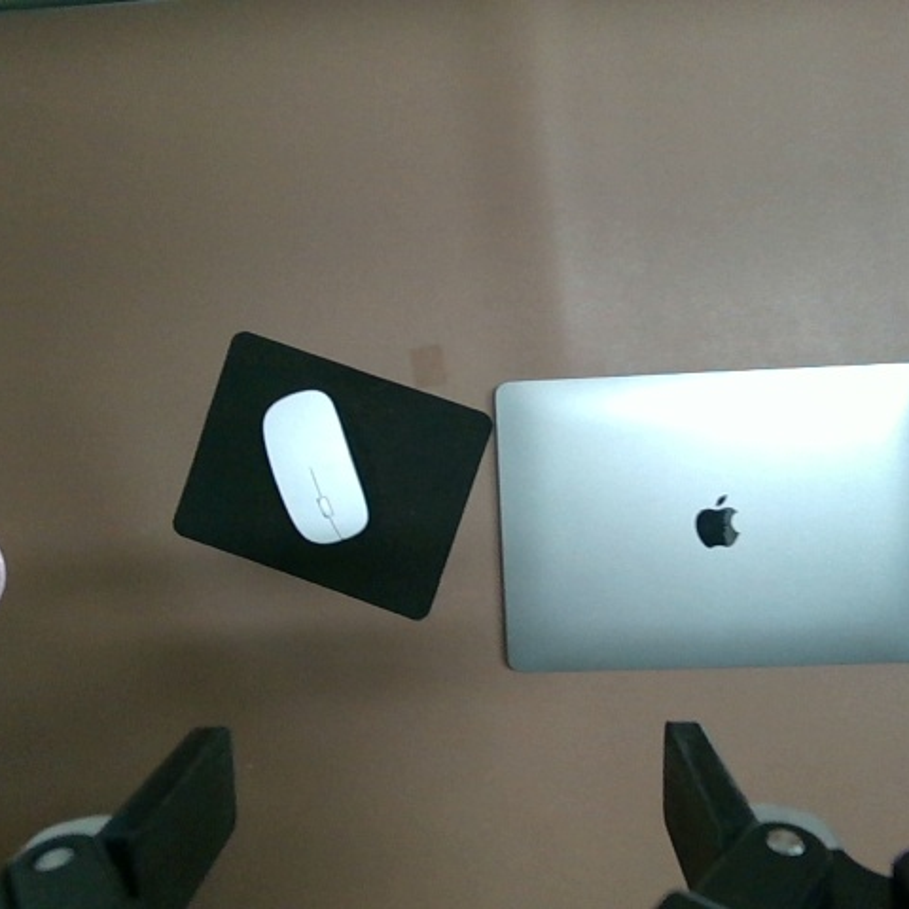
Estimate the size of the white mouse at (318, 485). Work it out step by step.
Real size ≈ 10.9 cm
Edge pixels: (289, 396), (337, 540)
Size in pixels = sqrt((337 - 289)^2 + (540 - 396)^2) = 152 px
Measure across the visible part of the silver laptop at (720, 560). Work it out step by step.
Real size ≈ 20.9 cm
Edge pixels: (712, 374), (725, 665)
Size in pixels = sqrt((725 - 712)^2 + (665 - 374)^2) = 291 px
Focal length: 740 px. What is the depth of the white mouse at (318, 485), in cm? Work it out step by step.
Depth = focal length * real size / size in pixels = 740 * 10.9 / 152 = 53.1 cm
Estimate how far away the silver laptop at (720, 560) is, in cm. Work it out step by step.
Depth = focal length * real size / size in pixels = 740 * 20.9 / 291 = 53.1 cm
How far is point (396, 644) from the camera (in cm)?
54.9
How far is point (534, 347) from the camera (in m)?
0.532
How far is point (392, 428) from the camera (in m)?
0.541
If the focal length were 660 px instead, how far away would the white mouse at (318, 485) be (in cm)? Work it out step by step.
Depth = focal length * real size / size in pixels = 660 * 10.9 / 152 = 47.3 cm
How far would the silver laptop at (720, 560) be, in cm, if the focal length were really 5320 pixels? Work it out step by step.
Depth = focal length * real size / size in pixels = 5320 * 20.9 / 291 = 382.1 cm
